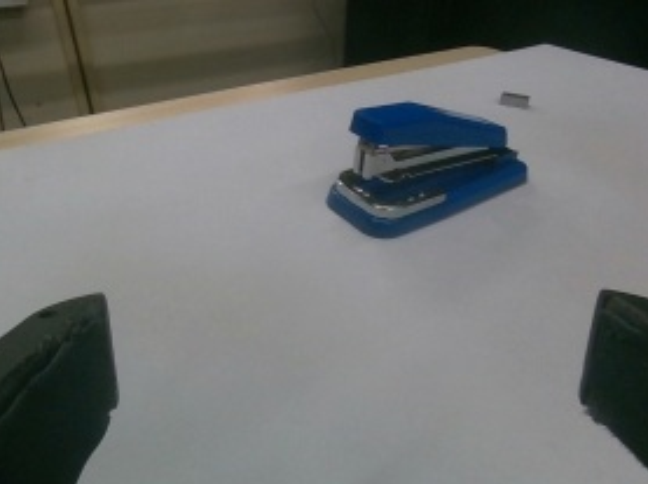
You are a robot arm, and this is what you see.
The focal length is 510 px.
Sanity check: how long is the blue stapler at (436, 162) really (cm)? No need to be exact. Approximately 11 centimetres
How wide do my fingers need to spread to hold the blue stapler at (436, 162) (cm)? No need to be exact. Approximately 7 centimetres
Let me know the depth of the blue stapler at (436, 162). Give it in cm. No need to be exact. Approximately 30 centimetres
